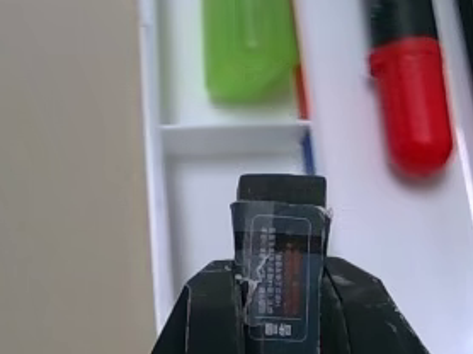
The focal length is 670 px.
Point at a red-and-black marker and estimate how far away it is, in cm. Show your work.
Position in the image: (407, 58)
Opposite edges: (366, 8), (430, 0)
Span in the image = sqrt((430 - 366)**2 + (8 - 0)**2) = 64 px
Actual span ~ 1.6 cm
Distance = focal length * actual span / span in the image = 670 * 1.6 / 64 = 16.8 cm
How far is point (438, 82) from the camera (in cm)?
16.2
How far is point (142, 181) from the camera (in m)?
0.162
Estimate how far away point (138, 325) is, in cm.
15.2
